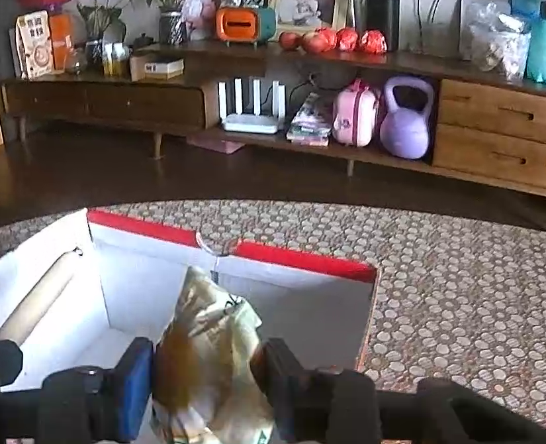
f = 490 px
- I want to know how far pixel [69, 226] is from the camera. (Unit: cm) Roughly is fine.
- about 31 cm
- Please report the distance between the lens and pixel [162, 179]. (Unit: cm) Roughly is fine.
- about 179 cm
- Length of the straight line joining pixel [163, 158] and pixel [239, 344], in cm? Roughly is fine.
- about 191 cm
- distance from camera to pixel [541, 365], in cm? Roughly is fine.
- about 34 cm
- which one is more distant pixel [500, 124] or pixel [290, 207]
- pixel [500, 124]
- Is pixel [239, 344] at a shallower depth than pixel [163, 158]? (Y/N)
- Y
